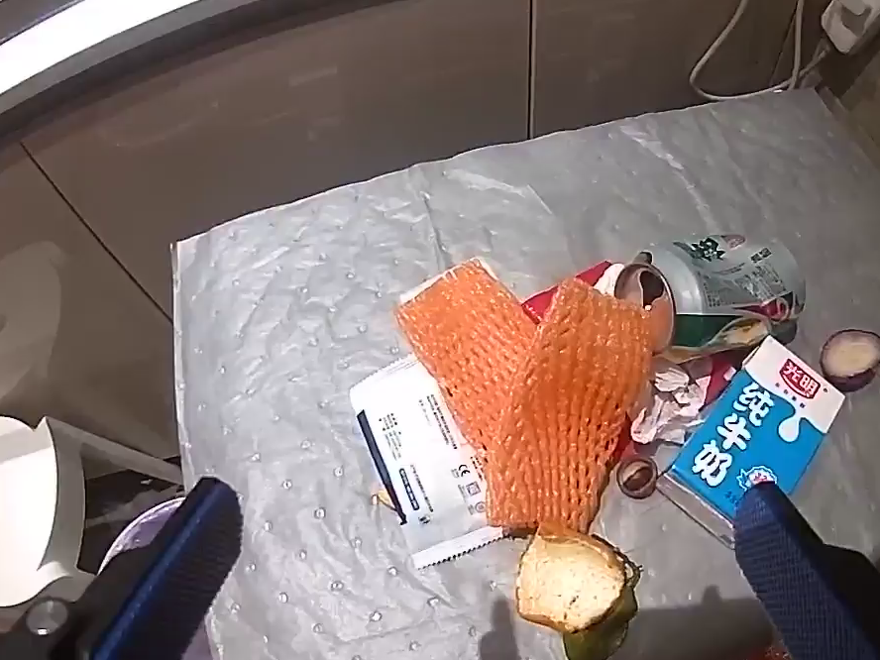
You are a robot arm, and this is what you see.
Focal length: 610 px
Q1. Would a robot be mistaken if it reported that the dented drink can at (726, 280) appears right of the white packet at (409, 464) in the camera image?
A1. No

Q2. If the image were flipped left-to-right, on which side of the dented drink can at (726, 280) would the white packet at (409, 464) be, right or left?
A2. Right

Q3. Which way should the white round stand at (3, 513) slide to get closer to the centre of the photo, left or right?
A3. Right

